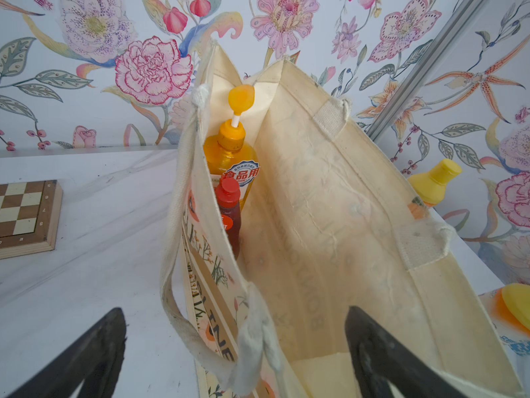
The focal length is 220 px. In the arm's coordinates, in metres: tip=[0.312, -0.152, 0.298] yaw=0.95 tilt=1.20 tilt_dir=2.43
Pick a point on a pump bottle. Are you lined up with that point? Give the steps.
Pump bottle: at (230, 155)
Going straight down, the gripper lands at: (192, 378)
Error right in the image ~ 0.008 m
Error up in the image ~ 0.196 m
Image right, in the arm's axes = (cos(yaw), sin(yaw)) = (cos(0.95), sin(0.95)) = (0.582, 0.813)
Image up, in the arm's axes = (-sin(yaw), cos(yaw)) = (-0.813, 0.582)
Move = error right * image right + error up * image up = 0.008 * (0.582, 0.813) + 0.196 * (-0.813, 0.582) = (-0.155, 0.121) m
Target = tip + move = (0.312, -0.152) + (-0.155, 0.121) = (0.157, -0.031) m
Distance to move = sqrt((-0.155)**2 + 0.121**2) = 0.197 m
Lined up (within 0.02 m)? 0.197 >= 0.02, so no
